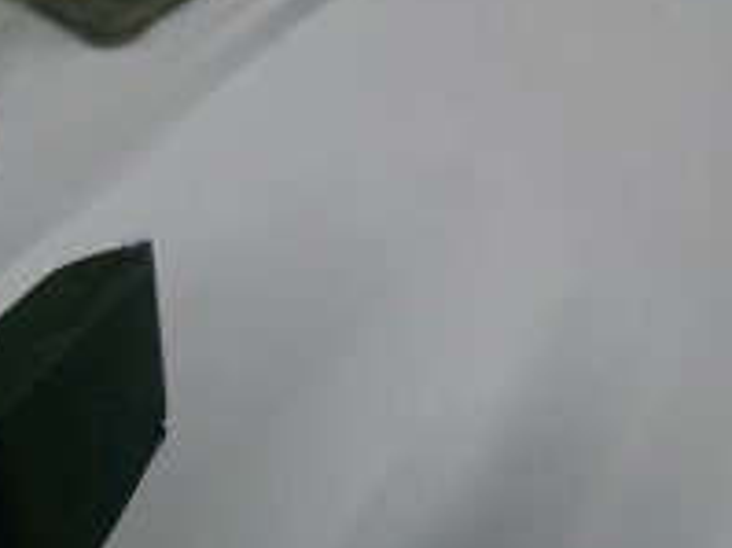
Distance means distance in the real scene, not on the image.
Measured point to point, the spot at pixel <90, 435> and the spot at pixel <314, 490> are 8 centimeters apart.
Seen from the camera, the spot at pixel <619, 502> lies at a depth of 15 centimeters.
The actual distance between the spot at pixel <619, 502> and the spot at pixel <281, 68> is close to 14 centimeters.
